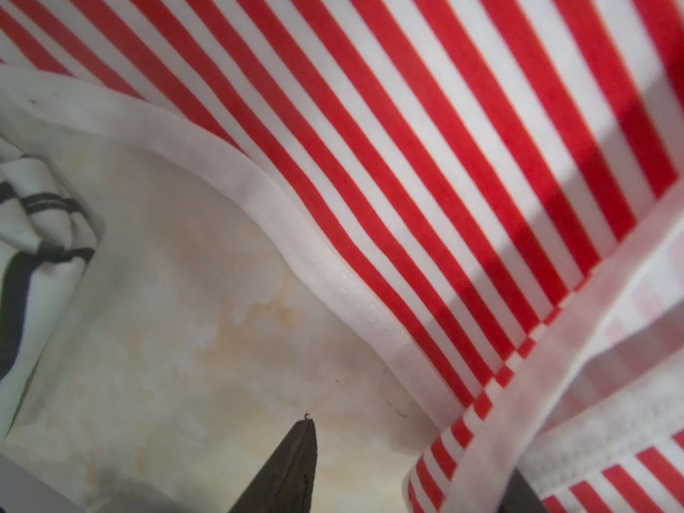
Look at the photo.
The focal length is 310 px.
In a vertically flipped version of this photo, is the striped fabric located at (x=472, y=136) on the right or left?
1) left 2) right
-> 2) right
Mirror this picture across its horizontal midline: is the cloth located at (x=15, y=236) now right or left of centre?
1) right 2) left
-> 2) left
